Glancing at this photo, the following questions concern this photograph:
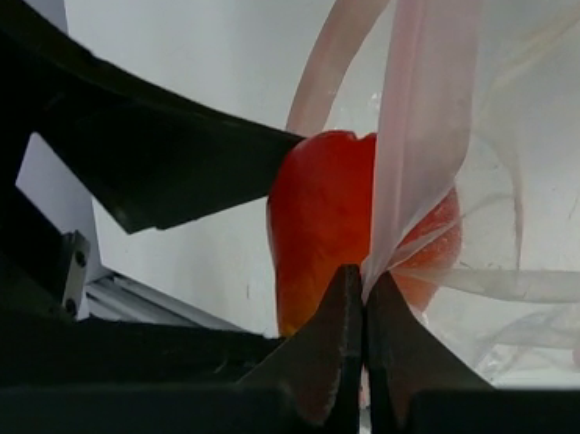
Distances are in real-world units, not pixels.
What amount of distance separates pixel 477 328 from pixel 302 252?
258mm

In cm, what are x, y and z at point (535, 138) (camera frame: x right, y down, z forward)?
(13.8, -4.4, 32.9)

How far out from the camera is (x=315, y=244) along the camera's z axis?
6.68 inches

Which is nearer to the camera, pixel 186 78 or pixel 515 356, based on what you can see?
pixel 515 356

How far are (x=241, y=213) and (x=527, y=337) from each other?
0.938 feet

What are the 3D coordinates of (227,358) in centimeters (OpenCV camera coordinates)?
(-1.3, 3.0, 13.6)

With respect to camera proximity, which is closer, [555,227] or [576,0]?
[576,0]

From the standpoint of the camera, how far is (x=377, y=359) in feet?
0.283

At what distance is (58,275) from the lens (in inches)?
7.81

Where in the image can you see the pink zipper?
(421, 36)

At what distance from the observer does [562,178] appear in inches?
12.90

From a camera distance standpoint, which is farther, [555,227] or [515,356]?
[515,356]

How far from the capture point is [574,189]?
325mm

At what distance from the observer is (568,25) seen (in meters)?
0.300

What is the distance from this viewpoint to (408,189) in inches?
5.74

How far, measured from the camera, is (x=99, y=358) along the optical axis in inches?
4.83

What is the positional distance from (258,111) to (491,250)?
9.23 inches

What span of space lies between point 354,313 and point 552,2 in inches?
10.40
